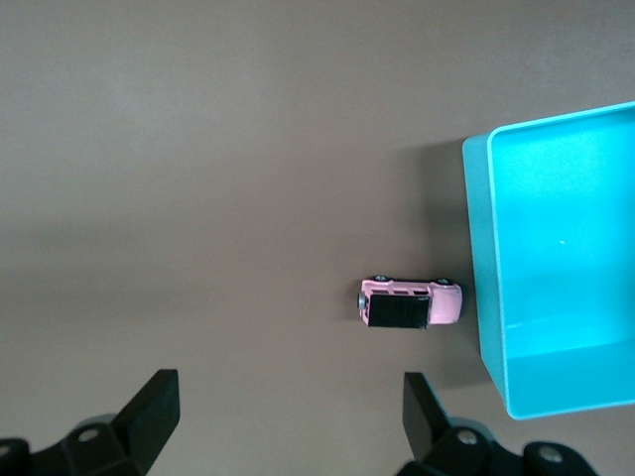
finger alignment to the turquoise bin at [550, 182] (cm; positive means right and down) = +29.2, -9.3
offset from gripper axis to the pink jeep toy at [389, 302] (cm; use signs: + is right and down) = +9.5, +4.8
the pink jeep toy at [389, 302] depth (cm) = 45.2
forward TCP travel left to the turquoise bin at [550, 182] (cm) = 30.7
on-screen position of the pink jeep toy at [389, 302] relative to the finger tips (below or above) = above
